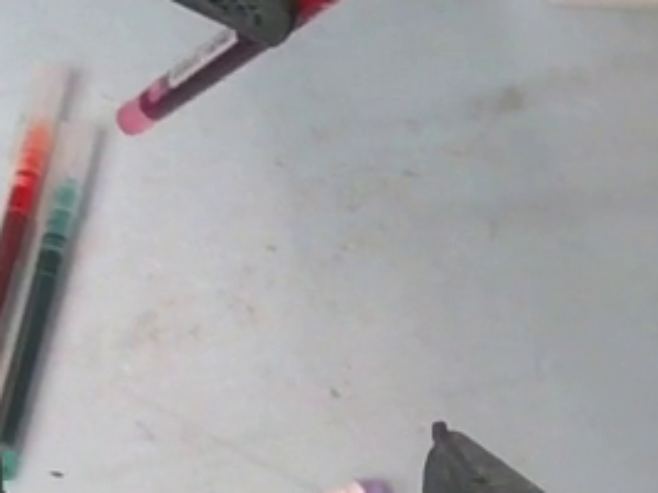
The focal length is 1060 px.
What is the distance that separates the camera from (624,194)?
424mm

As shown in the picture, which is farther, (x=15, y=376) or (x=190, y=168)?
(x=190, y=168)

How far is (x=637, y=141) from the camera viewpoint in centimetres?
43.4

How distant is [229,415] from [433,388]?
0.244 ft

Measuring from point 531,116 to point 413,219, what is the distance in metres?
0.067

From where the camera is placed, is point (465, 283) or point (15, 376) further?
point (465, 283)

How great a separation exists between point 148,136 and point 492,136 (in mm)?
135

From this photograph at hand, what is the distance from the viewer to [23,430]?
365 millimetres

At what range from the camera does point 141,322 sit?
1.263ft

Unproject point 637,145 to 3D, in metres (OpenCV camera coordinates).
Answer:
(0.119, -0.038, 0.433)

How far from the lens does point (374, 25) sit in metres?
0.444

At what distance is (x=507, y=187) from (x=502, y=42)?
65 mm

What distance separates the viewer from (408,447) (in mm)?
376

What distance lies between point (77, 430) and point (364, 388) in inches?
4.10

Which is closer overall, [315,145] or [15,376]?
[15,376]

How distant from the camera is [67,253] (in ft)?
1.289

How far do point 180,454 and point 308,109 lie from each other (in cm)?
14.7

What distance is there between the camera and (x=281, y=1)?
233 millimetres

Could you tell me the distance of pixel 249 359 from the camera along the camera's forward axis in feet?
1.258

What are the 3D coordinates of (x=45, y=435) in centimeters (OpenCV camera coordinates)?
(-10.1, 6.7, 36.5)

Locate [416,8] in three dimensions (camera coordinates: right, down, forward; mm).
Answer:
(34, -97, 450)
